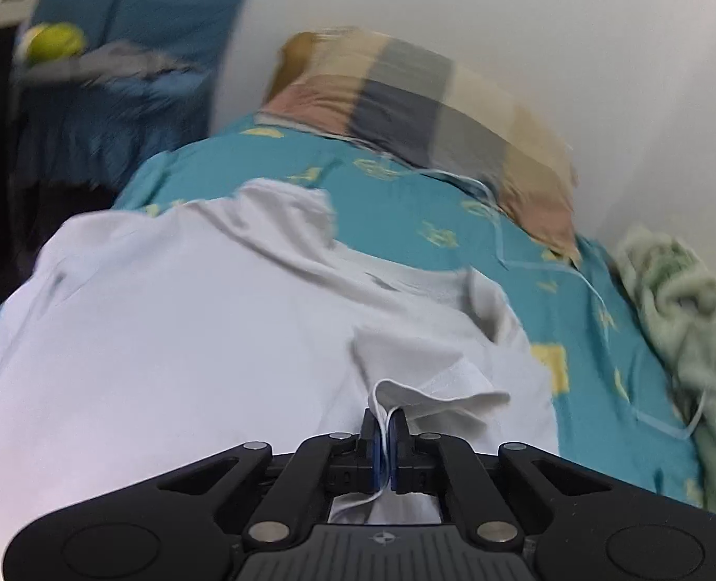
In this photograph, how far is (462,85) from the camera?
2.537 feet

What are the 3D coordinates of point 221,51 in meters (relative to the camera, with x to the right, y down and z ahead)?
(-0.386, -0.670, 0.888)

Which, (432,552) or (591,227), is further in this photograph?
(591,227)

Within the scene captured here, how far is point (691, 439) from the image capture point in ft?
1.158

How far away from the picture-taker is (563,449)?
256 millimetres

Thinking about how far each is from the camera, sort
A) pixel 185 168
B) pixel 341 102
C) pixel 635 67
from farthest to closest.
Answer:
pixel 635 67 > pixel 341 102 > pixel 185 168

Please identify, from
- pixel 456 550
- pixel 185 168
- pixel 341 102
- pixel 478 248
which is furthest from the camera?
pixel 341 102

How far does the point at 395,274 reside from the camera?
0.347 meters

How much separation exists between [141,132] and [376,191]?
492 millimetres

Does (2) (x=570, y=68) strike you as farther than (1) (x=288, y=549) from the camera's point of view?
Yes

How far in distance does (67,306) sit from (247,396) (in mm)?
105

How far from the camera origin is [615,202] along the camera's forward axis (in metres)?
1.103

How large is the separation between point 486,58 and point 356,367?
1.008m

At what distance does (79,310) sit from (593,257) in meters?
0.906

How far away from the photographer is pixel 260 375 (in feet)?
0.635

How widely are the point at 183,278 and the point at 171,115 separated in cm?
60.9

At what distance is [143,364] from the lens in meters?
0.162

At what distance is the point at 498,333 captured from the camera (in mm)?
297

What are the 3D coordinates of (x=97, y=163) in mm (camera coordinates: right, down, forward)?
(-533, -271, 637)

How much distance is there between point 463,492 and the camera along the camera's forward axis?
0.223 ft

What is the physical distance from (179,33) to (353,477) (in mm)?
1144

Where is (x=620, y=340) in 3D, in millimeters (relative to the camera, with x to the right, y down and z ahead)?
(409, 70, 508)

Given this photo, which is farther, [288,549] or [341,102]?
[341,102]
